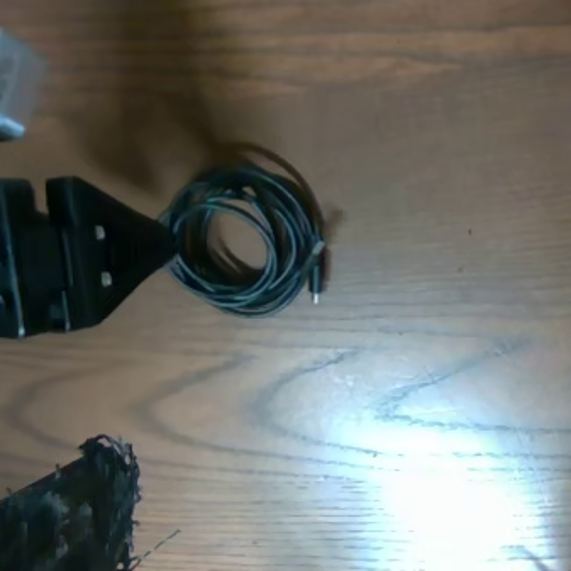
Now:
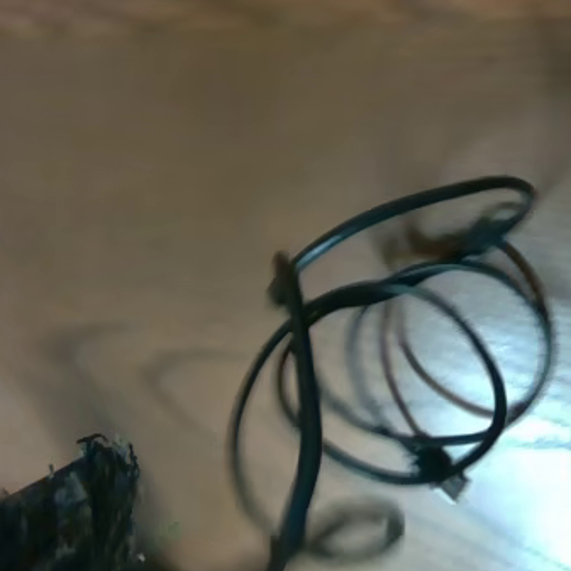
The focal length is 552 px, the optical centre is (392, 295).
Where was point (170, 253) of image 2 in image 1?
hidden
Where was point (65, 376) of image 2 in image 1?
out of view
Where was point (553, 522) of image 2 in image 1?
[339, 418]
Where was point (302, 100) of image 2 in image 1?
[109, 169]
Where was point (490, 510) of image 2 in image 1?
[298, 425]
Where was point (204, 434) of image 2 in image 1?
[68, 448]
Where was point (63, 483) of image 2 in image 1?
on the gripper
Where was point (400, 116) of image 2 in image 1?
[180, 168]
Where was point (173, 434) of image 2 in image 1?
[39, 458]
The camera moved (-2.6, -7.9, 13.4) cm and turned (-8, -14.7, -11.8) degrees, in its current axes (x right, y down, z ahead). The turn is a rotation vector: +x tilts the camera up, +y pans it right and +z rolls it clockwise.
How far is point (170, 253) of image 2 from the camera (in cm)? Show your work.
In image 1: hidden, so can't triangulate
Estimated depth ≈ 34.0 cm
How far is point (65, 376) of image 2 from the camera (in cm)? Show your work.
In image 1: out of view, so can't triangulate
Estimated depth ≈ 41.2 cm
